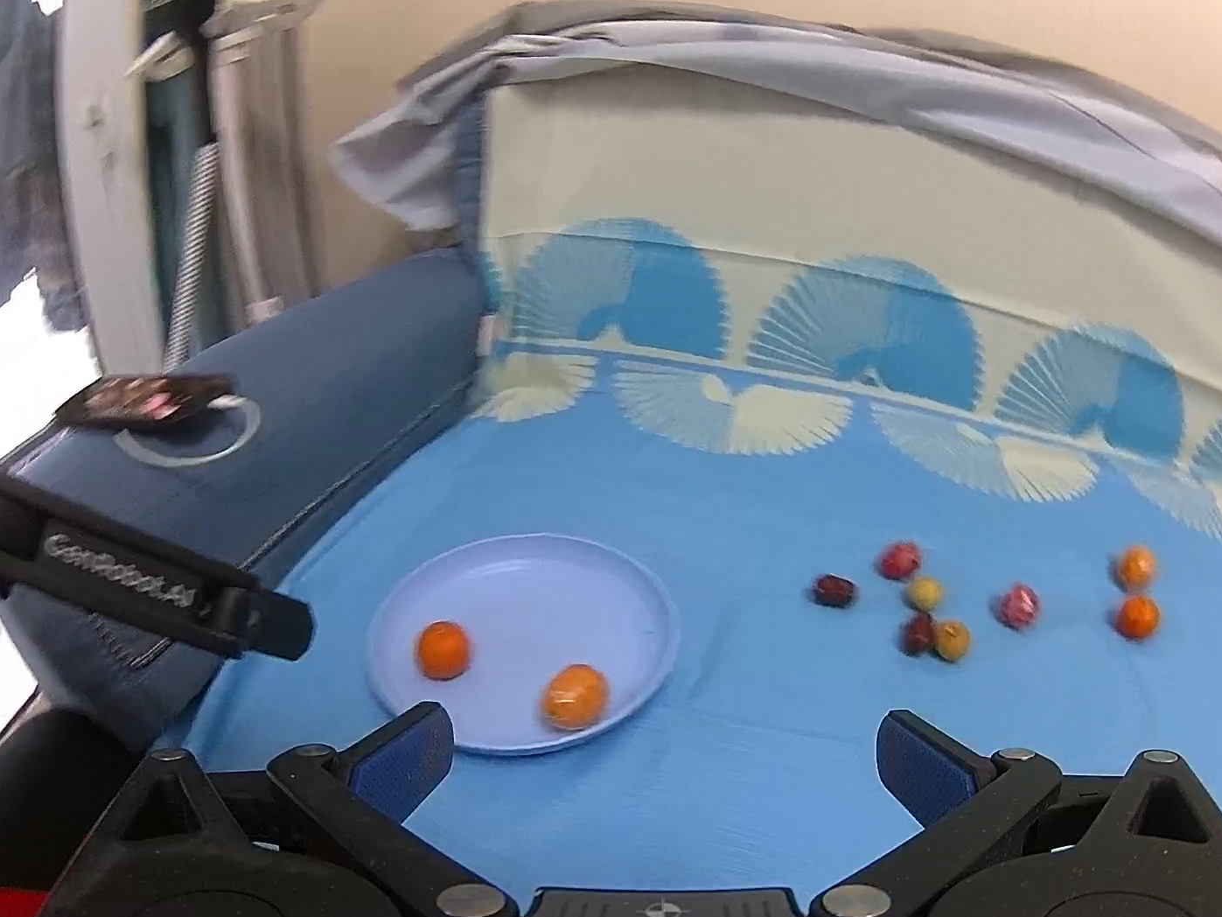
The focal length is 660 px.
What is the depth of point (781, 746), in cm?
36.5
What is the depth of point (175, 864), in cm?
5.1
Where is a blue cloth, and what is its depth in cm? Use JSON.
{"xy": [741, 779], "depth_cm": 34.7}
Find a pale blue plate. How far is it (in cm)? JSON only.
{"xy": [537, 605], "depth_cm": 44.8}
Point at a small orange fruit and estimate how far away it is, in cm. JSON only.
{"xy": [444, 648], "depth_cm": 38.5}
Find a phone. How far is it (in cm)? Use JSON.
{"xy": [119, 399], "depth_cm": 35.8}
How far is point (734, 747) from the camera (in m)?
0.364
